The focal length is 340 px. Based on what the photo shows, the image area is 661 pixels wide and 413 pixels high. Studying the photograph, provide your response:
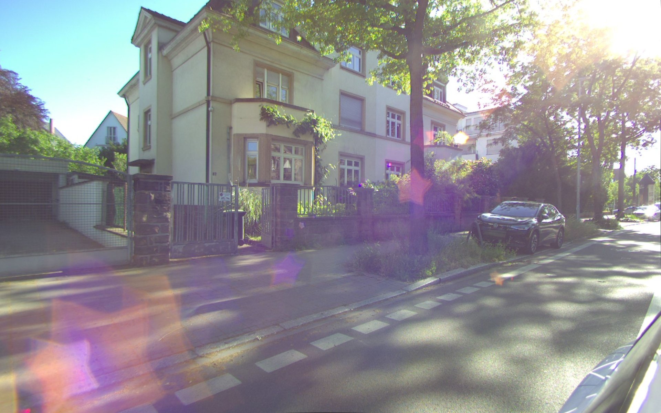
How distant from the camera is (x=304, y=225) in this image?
979cm

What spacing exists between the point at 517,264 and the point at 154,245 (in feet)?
28.0

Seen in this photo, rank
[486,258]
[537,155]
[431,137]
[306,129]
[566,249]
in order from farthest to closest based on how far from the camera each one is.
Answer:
[537,155], [431,137], [306,129], [566,249], [486,258]

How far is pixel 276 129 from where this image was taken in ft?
44.8

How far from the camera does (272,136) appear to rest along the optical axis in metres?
13.5

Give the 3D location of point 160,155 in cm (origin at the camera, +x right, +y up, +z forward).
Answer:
(-771, 211, 1591)

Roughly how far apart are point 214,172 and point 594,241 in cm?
1557

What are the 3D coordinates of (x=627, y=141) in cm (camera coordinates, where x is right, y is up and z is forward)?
(2848, 557, 3234)

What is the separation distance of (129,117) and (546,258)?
23.5 meters

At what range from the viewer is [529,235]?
10.4 meters

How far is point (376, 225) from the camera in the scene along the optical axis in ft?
39.4

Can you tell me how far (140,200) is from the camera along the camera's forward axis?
6877mm

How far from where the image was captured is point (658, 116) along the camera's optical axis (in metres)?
29.1

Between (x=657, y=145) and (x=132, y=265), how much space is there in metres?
42.9

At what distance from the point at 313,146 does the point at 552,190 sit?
72.4 ft

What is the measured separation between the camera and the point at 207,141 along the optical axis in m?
13.1

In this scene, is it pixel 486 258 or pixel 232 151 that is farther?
pixel 232 151

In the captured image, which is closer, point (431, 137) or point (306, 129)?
point (306, 129)

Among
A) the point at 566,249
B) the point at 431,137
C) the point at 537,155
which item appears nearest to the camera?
the point at 566,249

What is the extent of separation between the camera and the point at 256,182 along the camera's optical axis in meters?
13.3

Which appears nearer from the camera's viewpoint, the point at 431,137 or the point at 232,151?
the point at 232,151

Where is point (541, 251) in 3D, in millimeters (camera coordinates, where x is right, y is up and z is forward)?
(7038, -1547, 11169)

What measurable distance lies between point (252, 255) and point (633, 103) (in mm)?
31839
